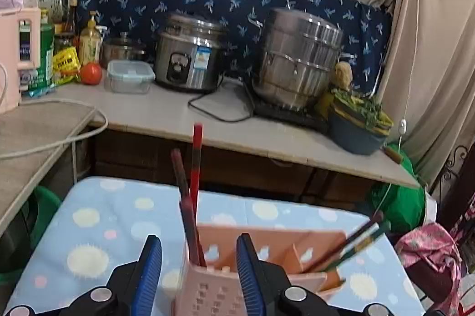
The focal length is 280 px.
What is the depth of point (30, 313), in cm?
6.4
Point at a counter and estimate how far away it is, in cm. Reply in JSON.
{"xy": [243, 133], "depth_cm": 75.3}
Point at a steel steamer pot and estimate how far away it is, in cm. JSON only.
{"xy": [300, 58], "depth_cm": 77.2}
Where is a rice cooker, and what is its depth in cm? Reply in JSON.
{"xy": [193, 58], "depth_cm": 86.0}
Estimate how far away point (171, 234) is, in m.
0.445
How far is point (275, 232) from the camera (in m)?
0.285
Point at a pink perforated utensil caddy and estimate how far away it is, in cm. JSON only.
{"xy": [220, 301], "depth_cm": 24.9}
